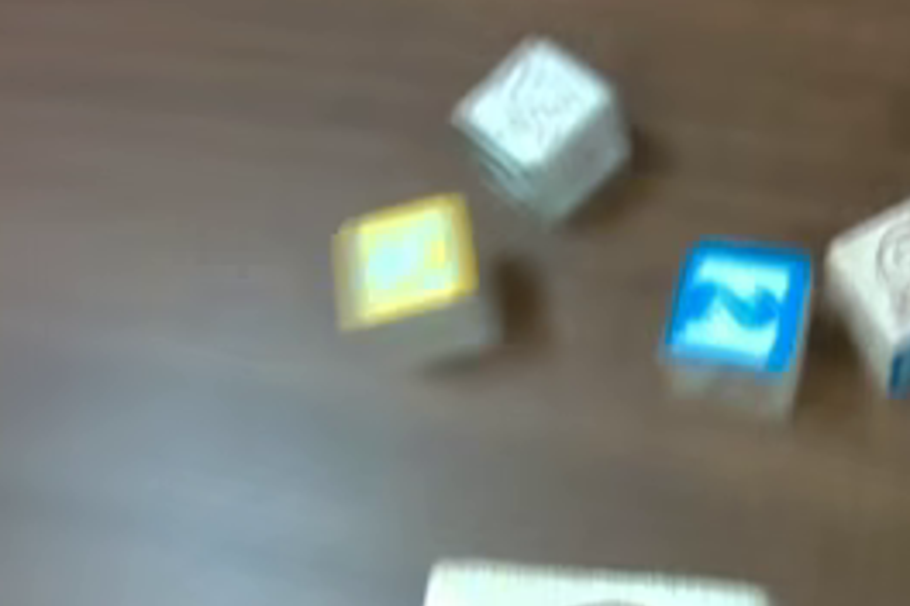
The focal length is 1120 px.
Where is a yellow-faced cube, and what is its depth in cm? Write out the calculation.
Location: (418, 308)
Edges: (387, 208), (429, 361)
Span in the image = √((429 − 387)² + (361 − 208)²) = 159 px
Actual span ≈ 4.2 cm
Distance = focal length × actual span / span in the image = 1120 × 4.2 / 159 = 29.6 cm
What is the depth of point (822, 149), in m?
0.307
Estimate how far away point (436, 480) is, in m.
0.293
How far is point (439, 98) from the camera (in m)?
0.335
